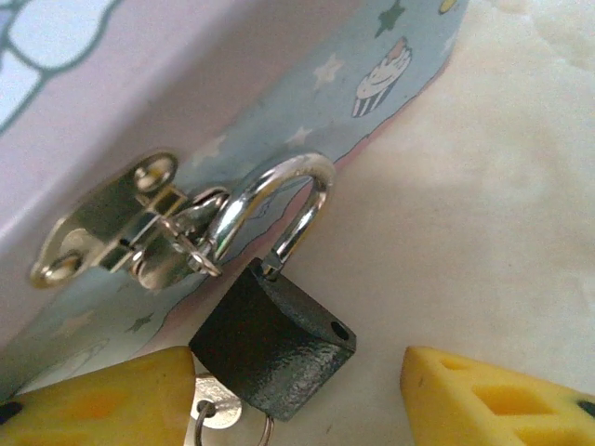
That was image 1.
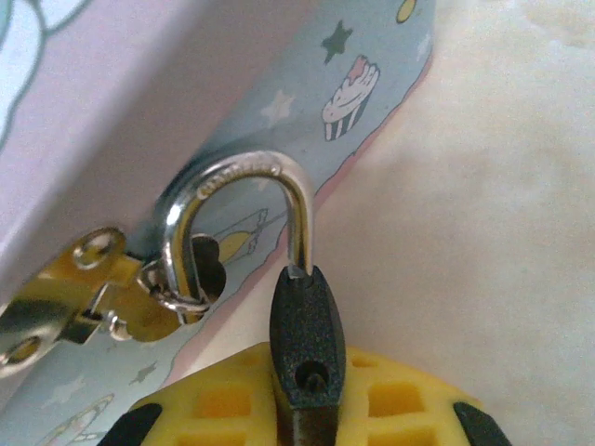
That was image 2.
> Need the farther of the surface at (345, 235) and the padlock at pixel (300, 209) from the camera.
the surface at (345, 235)
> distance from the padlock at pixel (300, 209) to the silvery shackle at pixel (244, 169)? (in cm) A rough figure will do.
2 cm
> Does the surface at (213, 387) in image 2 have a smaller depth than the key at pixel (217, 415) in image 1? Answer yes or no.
yes
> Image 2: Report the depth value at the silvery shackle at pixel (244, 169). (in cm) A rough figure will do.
6 cm
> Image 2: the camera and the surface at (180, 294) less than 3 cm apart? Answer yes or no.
no
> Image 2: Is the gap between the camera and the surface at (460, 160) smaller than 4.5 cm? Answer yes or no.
no
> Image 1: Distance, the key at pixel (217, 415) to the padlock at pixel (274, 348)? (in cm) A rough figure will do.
3 cm
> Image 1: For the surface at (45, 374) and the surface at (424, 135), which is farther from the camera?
the surface at (424, 135)
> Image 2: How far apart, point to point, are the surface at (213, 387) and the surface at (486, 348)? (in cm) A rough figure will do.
6 cm
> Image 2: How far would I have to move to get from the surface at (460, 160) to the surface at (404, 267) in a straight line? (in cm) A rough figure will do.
3 cm
